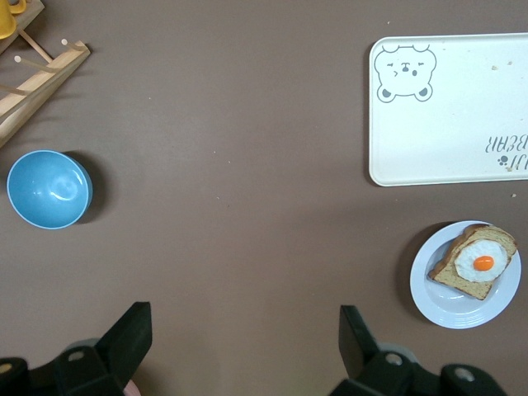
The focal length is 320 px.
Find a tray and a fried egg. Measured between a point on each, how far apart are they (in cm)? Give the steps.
Tray: at (450, 94), depth ≈ 58.9 cm
Fried egg: at (481, 261), depth ≈ 58.7 cm
Gap in the image plane ≈ 31.6 cm
Depth gap = 58.9 - 58.7 = 0.2 cm
Distance = sqrt(gap in the image plane^2 + depth gap^2) = sqrt(31.6^2 + 0.2^2) = 31.6 cm
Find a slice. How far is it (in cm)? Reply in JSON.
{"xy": [444, 272], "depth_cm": 59.9}
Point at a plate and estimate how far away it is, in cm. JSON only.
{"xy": [448, 307], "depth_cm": 63.2}
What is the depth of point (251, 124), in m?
0.58
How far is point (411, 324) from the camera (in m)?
0.66
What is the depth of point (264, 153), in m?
0.59
